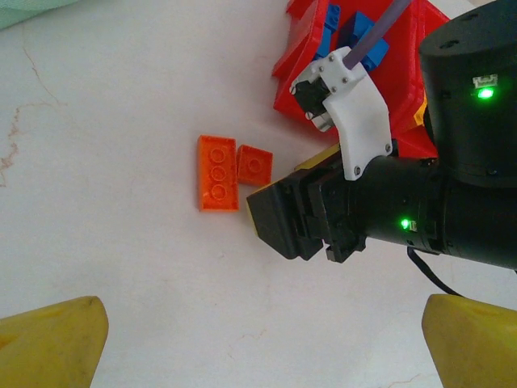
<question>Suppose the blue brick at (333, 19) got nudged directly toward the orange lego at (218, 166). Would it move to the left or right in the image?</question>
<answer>Left.</answer>
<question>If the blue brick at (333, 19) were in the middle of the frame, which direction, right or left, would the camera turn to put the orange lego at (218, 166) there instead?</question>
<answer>Left.</answer>
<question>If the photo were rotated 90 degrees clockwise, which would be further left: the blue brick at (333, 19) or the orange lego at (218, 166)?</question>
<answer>The orange lego.</answer>
